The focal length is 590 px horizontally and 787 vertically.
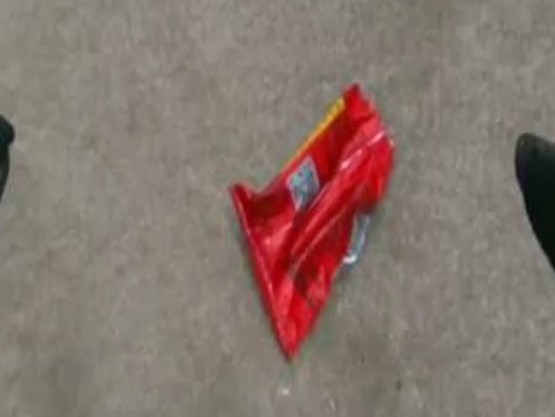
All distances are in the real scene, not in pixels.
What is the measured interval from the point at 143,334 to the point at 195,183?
0.175 ft

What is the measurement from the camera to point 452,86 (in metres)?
0.272

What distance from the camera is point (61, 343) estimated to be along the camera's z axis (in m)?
0.243

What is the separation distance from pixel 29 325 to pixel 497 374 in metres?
0.195

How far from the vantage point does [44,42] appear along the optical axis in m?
0.267

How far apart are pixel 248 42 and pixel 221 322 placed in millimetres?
97

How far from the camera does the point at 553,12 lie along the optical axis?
0.282 m

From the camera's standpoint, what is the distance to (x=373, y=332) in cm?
25.1

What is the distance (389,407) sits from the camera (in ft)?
0.809

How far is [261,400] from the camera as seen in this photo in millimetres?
244

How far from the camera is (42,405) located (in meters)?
0.238

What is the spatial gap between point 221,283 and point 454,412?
0.101 meters

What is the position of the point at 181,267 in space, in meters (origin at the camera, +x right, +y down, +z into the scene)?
(-0.041, 0.019, 0.251)

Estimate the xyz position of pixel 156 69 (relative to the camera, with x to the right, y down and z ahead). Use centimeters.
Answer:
(-5.6, -4.8, 26.7)

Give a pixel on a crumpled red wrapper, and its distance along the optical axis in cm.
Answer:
(316, 210), 25.5 cm
